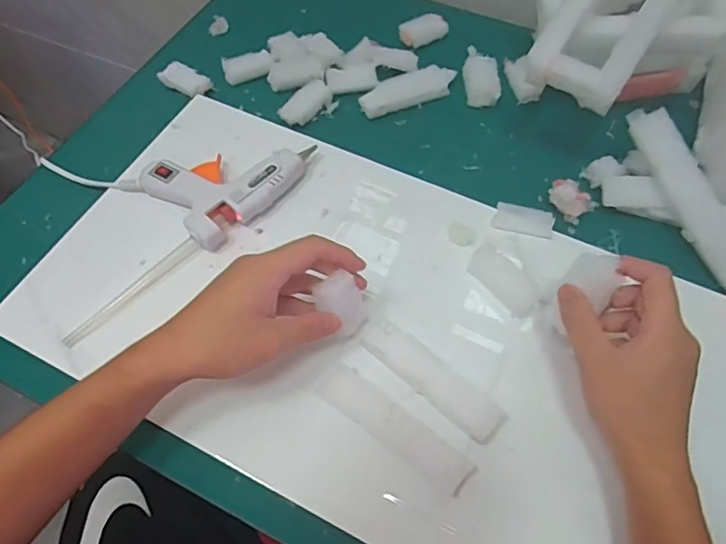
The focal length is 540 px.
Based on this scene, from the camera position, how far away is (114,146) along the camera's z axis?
21.36 inches

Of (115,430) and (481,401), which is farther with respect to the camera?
(481,401)

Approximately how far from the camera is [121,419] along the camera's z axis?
0.332 m

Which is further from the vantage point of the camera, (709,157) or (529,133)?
(529,133)

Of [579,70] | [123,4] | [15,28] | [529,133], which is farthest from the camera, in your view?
[15,28]

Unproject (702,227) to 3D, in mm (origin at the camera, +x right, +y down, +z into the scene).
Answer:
(290, -38, 460)

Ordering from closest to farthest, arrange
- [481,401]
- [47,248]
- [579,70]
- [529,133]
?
[481,401] → [579,70] → [47,248] → [529,133]

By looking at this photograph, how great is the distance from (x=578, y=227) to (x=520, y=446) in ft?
0.699

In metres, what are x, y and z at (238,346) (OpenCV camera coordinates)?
(-0.079, 0.048, 0.343)

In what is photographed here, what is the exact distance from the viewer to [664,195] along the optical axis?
18.77 inches

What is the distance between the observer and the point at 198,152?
0.527 metres

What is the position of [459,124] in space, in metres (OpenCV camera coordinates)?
(0.100, -0.154, 0.560)

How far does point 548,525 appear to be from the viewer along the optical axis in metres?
0.367

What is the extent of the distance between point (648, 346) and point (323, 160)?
1.058 ft

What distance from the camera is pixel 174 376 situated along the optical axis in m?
0.331

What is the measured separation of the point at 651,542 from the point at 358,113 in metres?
0.446

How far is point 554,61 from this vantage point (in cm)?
43.9

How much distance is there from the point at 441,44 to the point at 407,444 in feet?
1.481

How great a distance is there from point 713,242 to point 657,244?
0.042 m

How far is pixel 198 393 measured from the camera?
0.404 m

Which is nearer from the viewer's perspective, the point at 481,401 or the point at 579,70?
the point at 481,401

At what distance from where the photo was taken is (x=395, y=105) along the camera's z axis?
22.22 inches

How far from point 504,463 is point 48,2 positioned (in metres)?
1.276
